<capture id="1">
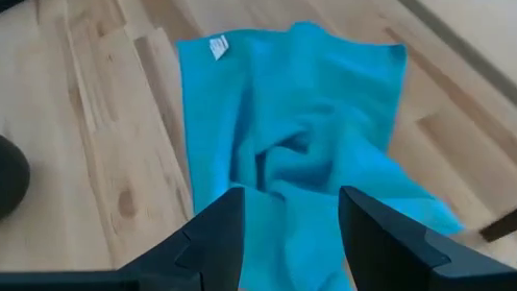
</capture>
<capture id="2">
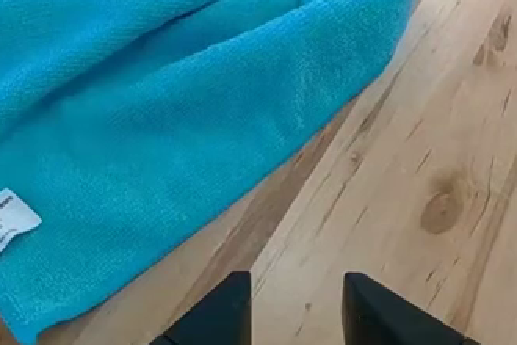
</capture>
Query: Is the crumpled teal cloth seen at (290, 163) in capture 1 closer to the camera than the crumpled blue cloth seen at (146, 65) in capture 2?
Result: no
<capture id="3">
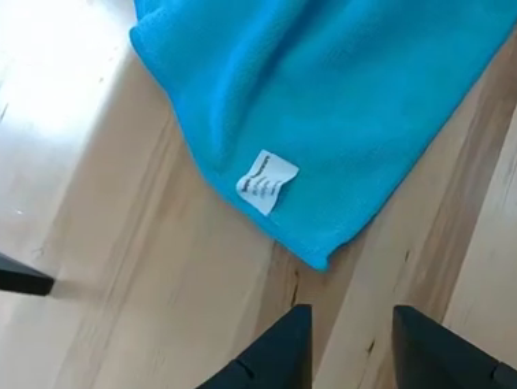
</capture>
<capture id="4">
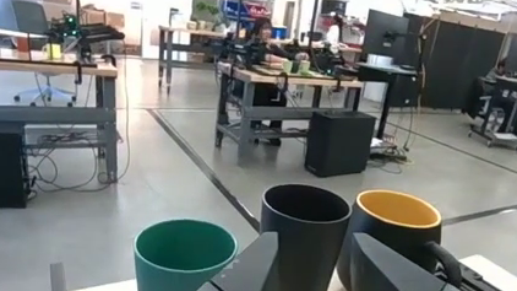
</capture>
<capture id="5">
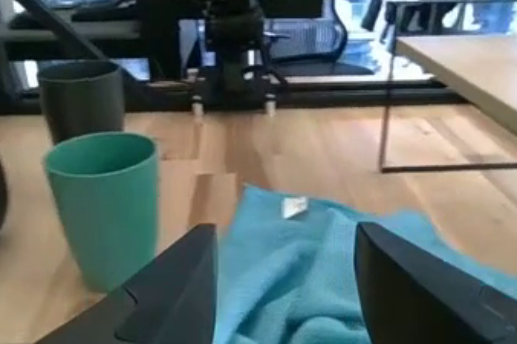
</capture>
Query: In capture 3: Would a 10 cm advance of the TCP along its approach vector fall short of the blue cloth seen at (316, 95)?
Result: yes
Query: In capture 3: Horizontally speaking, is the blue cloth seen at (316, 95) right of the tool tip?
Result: no
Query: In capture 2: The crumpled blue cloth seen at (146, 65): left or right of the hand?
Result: left
